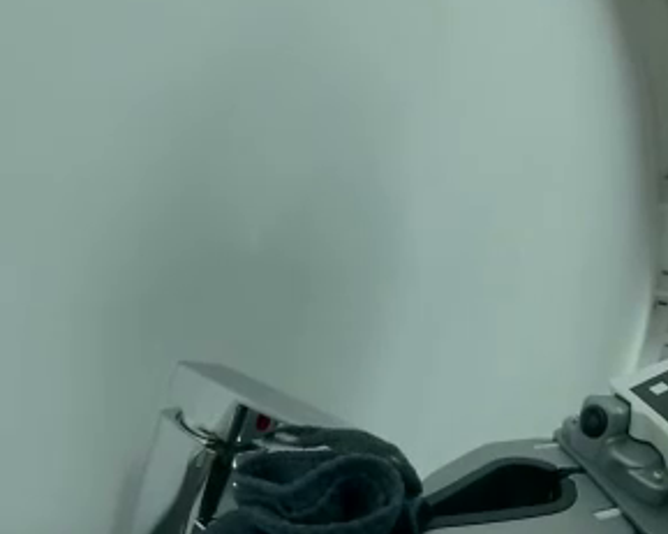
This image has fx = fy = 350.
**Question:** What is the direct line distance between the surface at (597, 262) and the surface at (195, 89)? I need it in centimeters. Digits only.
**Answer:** 103.6

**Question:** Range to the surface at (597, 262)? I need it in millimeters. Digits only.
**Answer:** 859

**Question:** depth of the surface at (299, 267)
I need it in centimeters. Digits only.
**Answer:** 24.9

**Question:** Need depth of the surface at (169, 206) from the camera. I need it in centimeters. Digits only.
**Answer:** 19.0

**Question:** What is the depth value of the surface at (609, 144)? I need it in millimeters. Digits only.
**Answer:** 853

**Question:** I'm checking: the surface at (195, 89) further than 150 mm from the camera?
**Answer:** yes

